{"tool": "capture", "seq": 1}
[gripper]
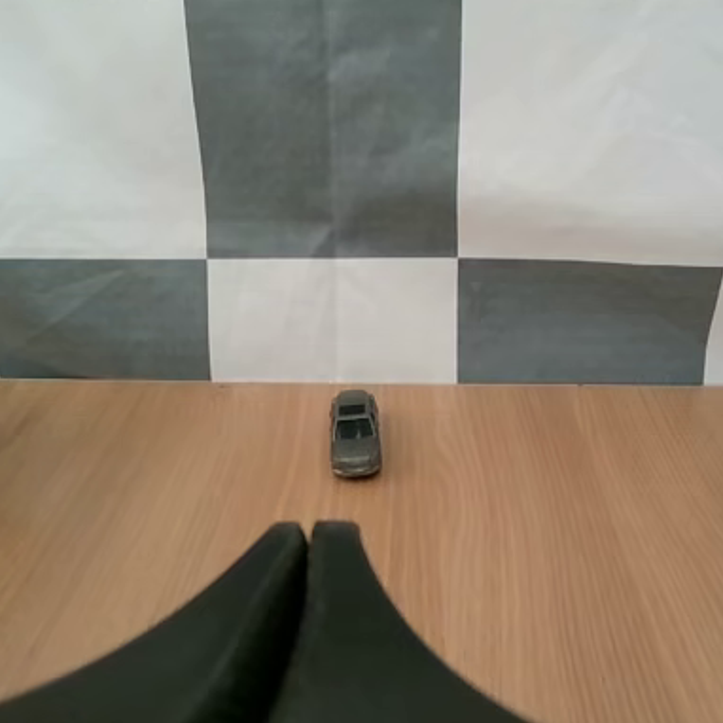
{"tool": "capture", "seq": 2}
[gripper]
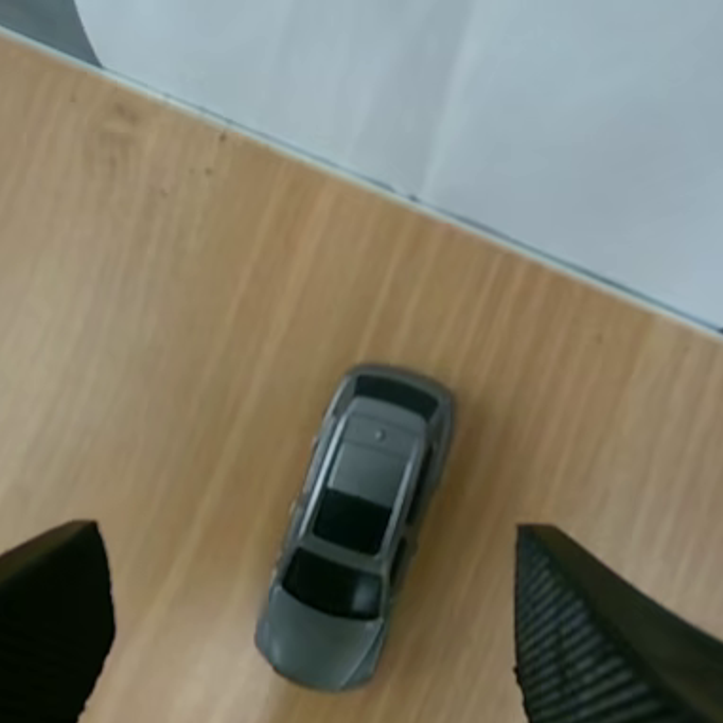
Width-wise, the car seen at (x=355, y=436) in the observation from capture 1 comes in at 2.5 centimetres.
